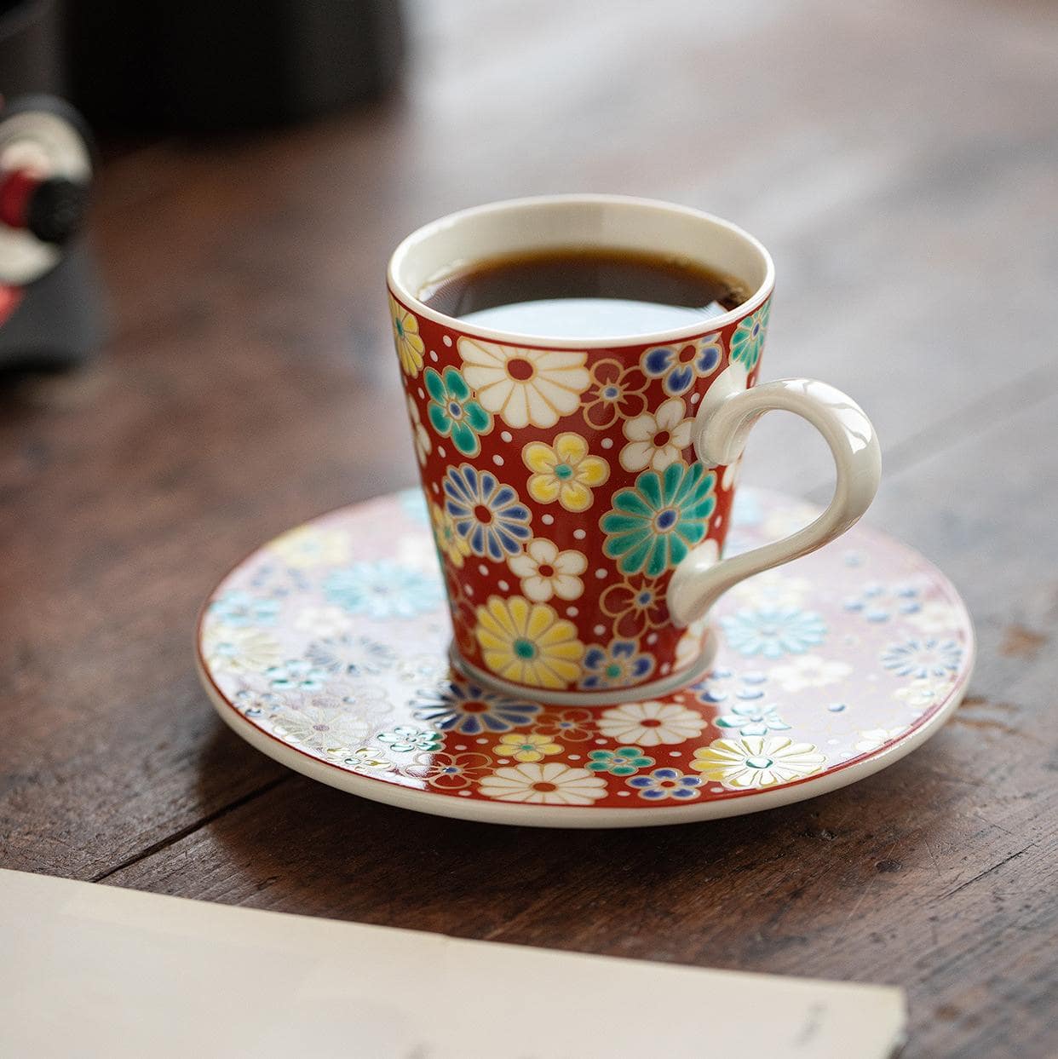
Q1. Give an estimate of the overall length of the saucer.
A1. 15.4 centimetres

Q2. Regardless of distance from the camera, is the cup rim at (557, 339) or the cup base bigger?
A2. the cup rim

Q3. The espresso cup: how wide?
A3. 8.9 centimetres

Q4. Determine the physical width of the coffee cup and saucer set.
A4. 14.5 centimetres

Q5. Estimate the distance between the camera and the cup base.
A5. 45.9 centimetres

